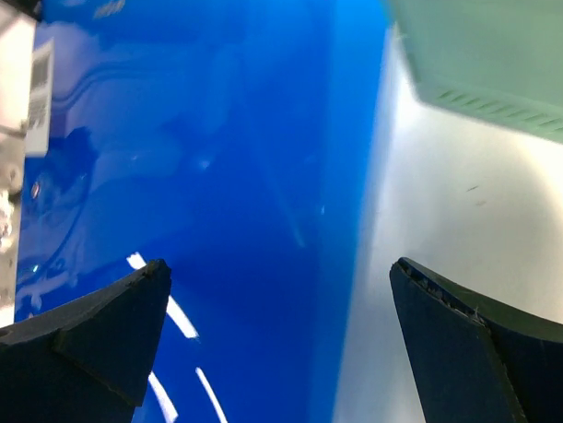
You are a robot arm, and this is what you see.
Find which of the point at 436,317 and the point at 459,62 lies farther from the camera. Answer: The point at 459,62 lies farther out.
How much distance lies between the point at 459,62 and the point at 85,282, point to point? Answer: Looks like 20.0 cm.
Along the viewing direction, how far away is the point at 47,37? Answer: The camera is 22.1 cm from the point at 47,37.
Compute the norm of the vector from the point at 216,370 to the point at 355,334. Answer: Roughly 6.6 cm.
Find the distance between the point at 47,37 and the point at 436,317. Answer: 26.1 cm or so.
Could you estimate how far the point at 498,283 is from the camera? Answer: I'd estimate 15.0 cm.
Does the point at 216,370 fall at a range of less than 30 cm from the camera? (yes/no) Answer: yes
